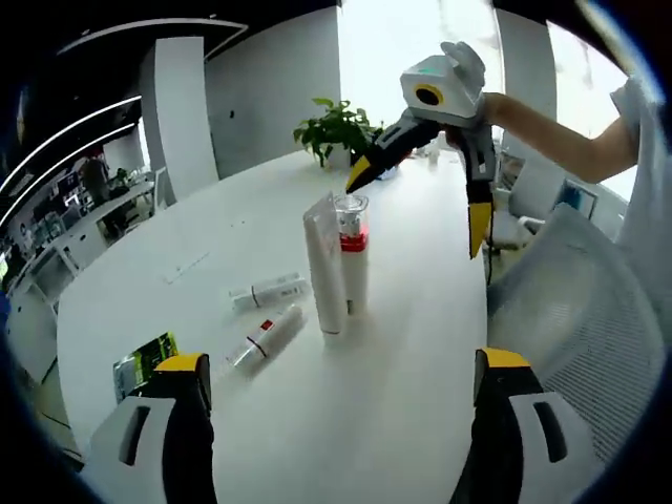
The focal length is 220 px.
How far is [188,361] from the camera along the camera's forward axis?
7.6 cm

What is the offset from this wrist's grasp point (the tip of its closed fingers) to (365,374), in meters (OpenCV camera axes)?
(0.031, 0.091, 0.108)

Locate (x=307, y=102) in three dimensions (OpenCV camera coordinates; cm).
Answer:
(-40.1, -176.1, 216.2)

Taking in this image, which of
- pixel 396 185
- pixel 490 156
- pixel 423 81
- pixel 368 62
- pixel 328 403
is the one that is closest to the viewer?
pixel 423 81

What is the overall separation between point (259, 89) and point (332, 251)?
310.9cm

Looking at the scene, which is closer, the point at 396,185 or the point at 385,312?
the point at 385,312

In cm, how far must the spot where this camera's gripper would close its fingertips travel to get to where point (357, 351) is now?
15.5

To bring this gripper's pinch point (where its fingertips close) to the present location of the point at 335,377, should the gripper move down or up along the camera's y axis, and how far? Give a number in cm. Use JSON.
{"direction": "down", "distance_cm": 9.4}

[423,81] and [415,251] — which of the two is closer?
[423,81]

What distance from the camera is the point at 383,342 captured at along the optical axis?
0.267 meters

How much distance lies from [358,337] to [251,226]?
1.369 feet

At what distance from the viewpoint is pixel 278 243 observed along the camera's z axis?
1.560 ft

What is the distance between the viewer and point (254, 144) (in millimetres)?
2673

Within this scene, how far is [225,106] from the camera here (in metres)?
2.434

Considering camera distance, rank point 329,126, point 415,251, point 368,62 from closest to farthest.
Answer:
point 415,251
point 329,126
point 368,62

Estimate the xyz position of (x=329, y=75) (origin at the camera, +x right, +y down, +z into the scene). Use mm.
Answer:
(-136, -1976, 1898)

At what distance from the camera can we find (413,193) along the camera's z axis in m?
0.701

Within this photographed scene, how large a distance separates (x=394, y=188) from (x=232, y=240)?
0.551 m

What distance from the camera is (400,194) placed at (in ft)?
2.272

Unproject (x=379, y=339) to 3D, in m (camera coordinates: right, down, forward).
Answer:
(0.050, 0.113, 0.272)

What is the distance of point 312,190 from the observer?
746mm

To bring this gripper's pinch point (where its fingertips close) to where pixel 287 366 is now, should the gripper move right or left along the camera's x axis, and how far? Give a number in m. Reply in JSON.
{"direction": "left", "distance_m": 0.064}

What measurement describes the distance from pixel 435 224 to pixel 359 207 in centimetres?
36.9

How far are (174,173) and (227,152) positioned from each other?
1098mm

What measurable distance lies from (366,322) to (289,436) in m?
0.182

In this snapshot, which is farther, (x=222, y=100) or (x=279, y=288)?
(x=222, y=100)

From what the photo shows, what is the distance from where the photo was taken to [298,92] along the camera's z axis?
6.947 feet
